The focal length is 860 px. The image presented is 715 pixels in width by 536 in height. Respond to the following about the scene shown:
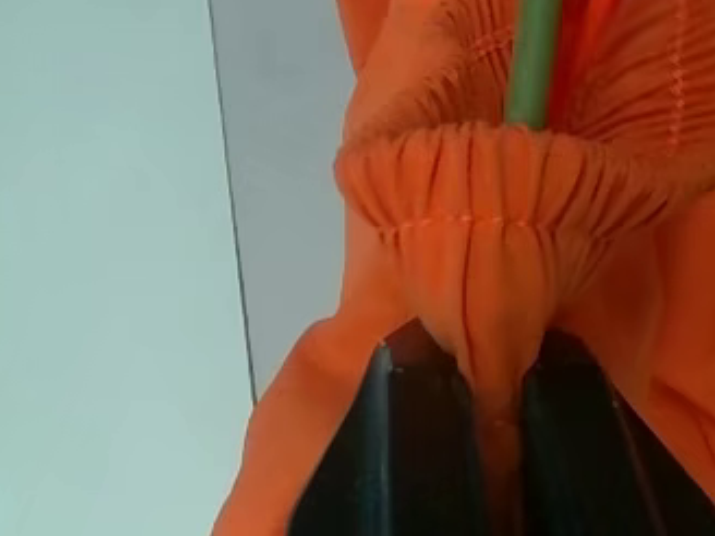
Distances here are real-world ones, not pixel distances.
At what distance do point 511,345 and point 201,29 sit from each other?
0.354 metres

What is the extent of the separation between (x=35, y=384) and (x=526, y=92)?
0.351 metres

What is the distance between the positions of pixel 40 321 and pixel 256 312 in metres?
0.124

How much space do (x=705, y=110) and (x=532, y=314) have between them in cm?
3.7

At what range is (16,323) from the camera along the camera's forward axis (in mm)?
410

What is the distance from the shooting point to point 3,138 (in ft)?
1.482

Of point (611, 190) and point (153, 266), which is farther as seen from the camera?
point (153, 266)

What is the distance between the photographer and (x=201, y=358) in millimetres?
349

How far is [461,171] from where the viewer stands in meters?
0.075

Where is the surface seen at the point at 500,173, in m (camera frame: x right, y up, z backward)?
(0.012, 0.008, -0.074)

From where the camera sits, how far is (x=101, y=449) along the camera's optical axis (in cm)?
36.3

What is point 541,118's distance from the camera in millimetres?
92

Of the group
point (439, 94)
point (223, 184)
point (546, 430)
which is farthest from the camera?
point (223, 184)

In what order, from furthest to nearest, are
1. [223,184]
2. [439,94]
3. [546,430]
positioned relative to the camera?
[223,184] → [439,94] → [546,430]

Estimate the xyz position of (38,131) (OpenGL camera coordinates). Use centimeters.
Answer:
(-16.0, 6.8, -44.0)

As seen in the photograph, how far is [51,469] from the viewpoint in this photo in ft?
1.229

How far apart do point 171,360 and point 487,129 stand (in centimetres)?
30.0

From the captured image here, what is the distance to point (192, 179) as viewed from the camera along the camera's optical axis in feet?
1.238

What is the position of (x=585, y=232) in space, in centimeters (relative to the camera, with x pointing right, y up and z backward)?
(2.1, 0.3, -7.9)

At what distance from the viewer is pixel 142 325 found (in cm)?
37.0

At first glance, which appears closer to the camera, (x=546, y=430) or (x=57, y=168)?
(x=546, y=430)

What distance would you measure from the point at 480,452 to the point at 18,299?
14.97 inches

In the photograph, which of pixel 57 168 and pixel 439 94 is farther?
pixel 57 168
